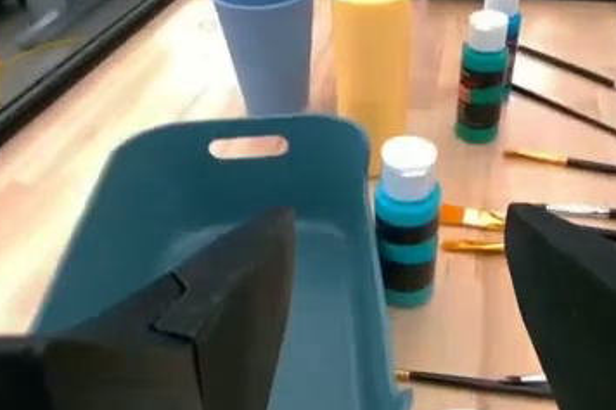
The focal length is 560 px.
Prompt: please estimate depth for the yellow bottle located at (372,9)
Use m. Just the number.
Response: 0.334

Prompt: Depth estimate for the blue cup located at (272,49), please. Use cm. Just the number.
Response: 43.1

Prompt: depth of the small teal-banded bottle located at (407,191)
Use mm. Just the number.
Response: 271

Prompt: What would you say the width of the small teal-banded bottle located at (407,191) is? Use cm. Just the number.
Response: 3.1

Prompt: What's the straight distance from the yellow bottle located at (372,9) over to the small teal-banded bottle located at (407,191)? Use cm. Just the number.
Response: 12.1

